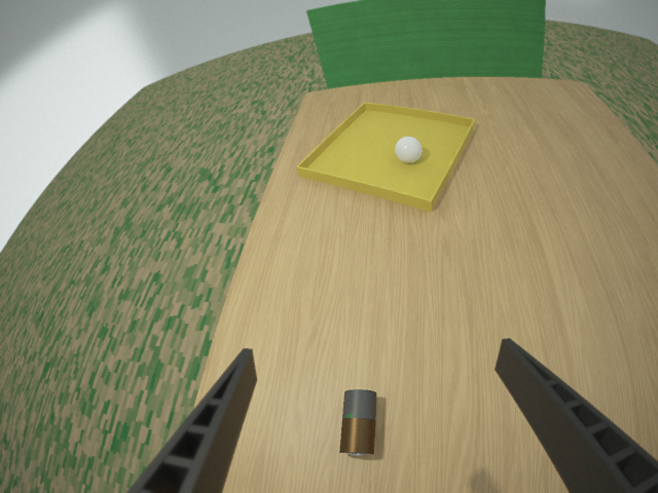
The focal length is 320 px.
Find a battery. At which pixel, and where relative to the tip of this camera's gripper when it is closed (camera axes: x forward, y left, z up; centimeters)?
(359, 422), offset (11.8, -0.6, -9.2)

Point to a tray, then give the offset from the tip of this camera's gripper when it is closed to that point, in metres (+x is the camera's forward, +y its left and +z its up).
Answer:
(377, 159), offset (0.342, -0.051, 0.157)

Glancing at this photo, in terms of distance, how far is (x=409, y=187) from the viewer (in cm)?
38.7

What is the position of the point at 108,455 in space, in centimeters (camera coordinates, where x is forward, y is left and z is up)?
(91.0, 90.0, -85.4)

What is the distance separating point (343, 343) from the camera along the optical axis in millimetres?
283

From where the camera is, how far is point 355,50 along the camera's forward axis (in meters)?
0.780

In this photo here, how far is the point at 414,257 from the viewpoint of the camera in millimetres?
324

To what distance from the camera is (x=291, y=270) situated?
0.351m

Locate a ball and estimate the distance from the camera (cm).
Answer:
[408, 149], 39.0 cm

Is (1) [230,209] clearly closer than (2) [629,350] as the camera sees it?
No

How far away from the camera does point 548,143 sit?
1.278 ft

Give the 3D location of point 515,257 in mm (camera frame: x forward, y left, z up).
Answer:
(294, -191, -11)

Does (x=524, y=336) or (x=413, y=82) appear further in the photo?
(x=413, y=82)

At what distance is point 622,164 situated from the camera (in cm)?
33.0

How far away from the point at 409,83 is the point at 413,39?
275mm

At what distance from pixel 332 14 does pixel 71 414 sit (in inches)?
75.23

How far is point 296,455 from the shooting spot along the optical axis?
8.91 inches

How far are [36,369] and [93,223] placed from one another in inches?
47.36

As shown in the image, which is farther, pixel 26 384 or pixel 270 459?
pixel 26 384

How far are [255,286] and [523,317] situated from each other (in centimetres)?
27.6
